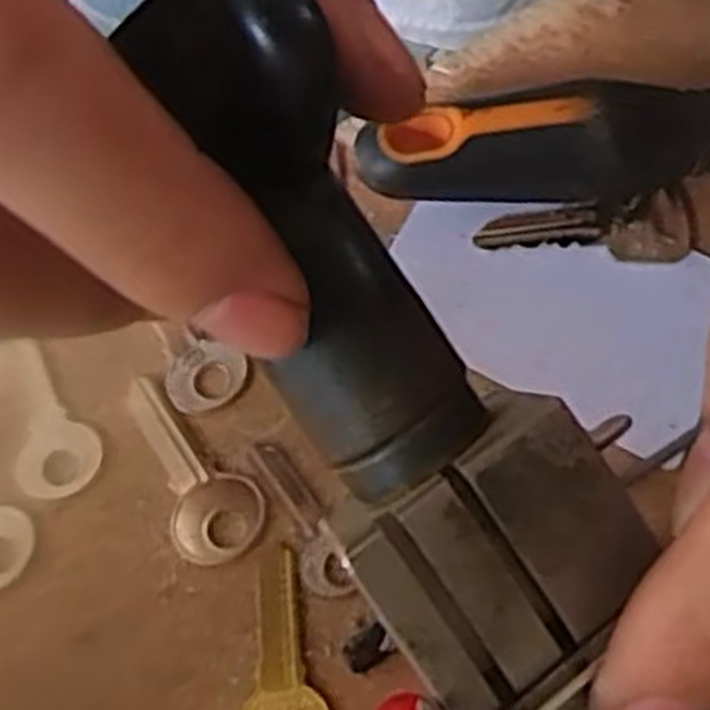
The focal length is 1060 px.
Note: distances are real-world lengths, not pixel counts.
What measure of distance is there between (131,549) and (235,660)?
0.034m

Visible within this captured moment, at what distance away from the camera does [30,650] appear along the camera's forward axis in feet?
0.806

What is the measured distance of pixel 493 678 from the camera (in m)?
0.118

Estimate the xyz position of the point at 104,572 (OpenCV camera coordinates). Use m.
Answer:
(-0.055, 0.047, 0.249)

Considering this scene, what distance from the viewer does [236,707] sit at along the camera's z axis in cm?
24.0

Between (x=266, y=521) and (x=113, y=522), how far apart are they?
3.4 centimetres

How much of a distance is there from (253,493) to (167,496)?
0.019 m

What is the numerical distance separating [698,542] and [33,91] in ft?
0.239

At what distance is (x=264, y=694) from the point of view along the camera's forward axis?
0.238 m

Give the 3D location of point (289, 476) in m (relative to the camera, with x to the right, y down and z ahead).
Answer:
(-0.014, 0.027, 0.251)

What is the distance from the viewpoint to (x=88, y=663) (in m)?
0.245

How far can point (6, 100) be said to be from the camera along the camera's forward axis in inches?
3.52

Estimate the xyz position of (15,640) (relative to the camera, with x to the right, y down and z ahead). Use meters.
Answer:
(-0.072, 0.060, 0.246)

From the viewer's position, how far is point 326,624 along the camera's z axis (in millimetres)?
243

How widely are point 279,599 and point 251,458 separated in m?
0.032

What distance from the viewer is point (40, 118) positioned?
91 millimetres

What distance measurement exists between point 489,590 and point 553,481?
0.013 m

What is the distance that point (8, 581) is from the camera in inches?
9.83
